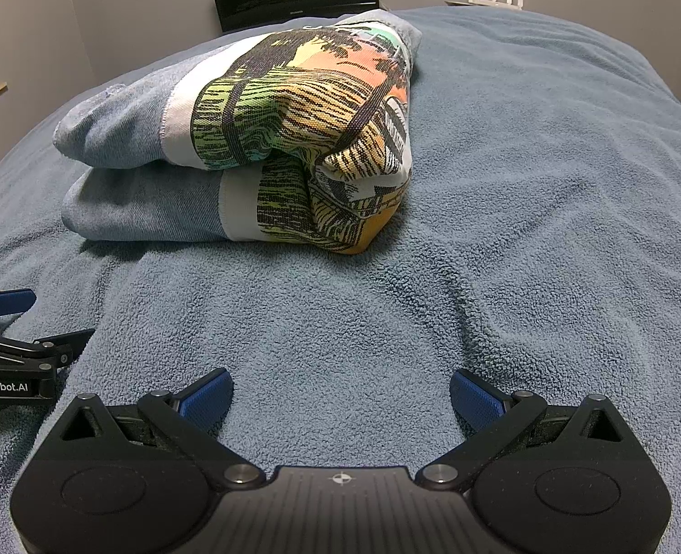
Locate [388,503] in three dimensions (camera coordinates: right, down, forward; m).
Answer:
(0.008, 0.038, 0.048)

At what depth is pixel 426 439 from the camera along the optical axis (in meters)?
0.109

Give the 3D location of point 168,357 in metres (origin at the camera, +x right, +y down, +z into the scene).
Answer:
(-0.073, 0.033, 0.131)

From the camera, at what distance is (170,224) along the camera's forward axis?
0.519ft

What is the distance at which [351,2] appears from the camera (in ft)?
3.532

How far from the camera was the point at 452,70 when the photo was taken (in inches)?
10.66

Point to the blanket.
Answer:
(544, 180)

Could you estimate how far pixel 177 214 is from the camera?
0.509 ft

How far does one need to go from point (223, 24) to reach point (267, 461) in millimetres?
1669

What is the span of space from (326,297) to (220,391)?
5.7cm

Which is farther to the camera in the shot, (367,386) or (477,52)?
(477,52)

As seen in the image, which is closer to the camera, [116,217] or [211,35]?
[116,217]

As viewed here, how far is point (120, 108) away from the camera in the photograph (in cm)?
13.8

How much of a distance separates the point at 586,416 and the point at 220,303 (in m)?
0.142

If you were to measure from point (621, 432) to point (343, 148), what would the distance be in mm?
126

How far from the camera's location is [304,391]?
0.123m

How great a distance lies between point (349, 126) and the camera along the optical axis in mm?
118

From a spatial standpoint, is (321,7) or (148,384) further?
(321,7)
